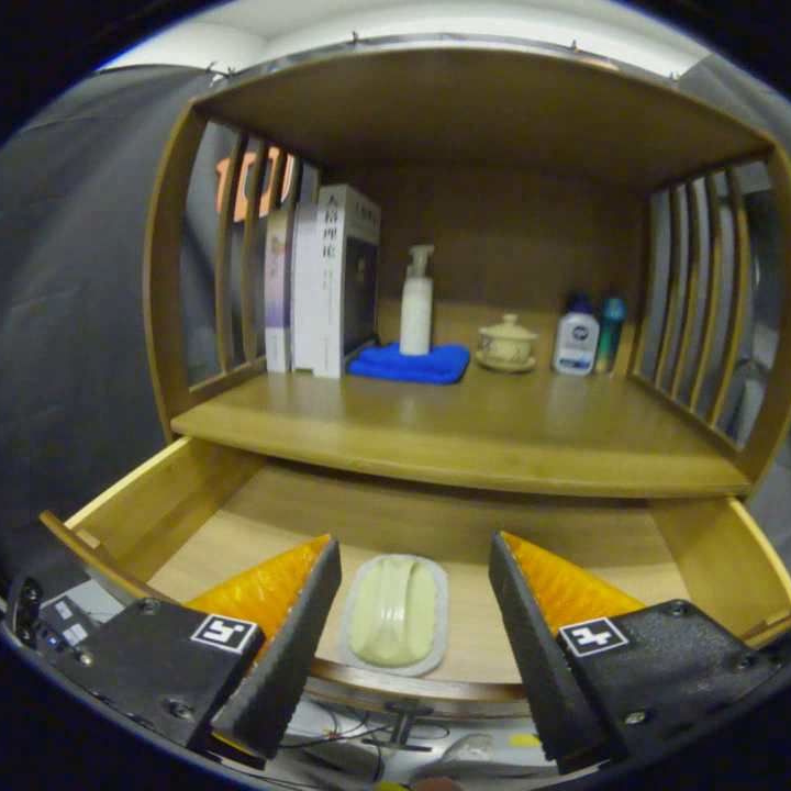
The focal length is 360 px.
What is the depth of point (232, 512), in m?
0.308
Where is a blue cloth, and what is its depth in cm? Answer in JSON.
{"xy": [438, 369], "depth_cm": 41.2}
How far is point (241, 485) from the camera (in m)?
0.351
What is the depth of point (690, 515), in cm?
24.8
